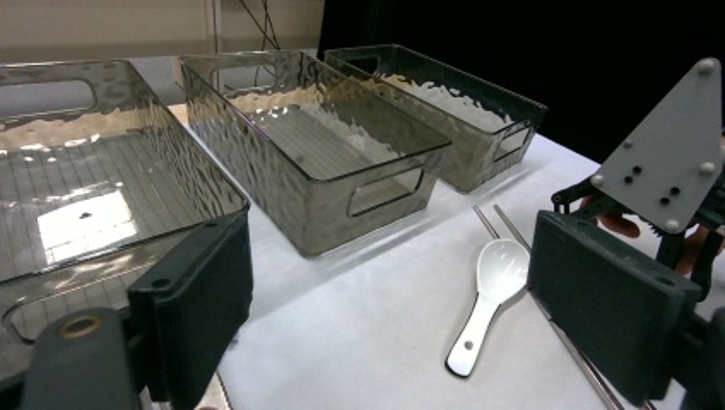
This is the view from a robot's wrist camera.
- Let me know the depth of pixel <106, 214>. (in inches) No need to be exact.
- 12in
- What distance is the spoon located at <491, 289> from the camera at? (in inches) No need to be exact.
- 12in
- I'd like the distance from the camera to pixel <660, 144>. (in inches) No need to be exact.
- 8in
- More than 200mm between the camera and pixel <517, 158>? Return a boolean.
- True
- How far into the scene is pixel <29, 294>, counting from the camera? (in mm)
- 161mm
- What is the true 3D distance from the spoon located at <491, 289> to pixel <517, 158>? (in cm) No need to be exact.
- 24cm
